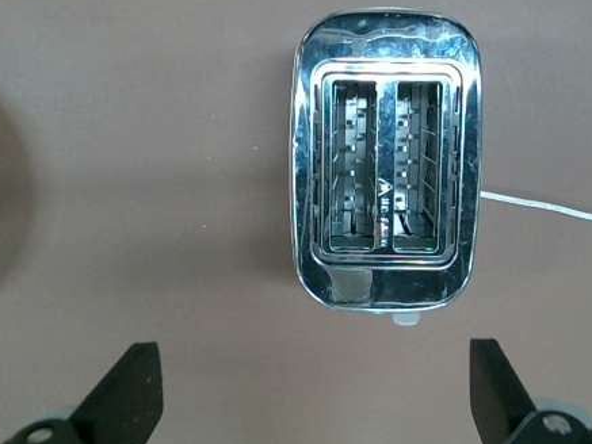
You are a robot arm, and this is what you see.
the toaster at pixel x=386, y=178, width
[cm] 15.3 cm
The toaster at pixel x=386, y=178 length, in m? 0.245 m
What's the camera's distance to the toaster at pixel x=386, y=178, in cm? 42.6 cm
